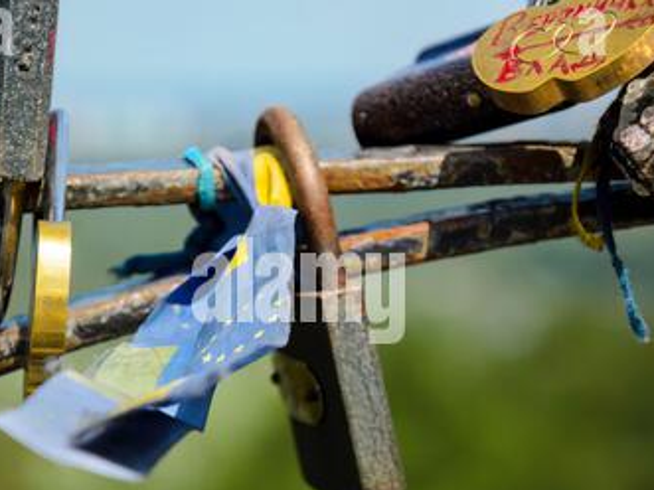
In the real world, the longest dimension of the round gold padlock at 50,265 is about 2.5 inches.
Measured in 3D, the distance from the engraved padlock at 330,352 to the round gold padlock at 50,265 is 3.1 inches.
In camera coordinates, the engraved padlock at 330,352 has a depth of 21.4 inches.
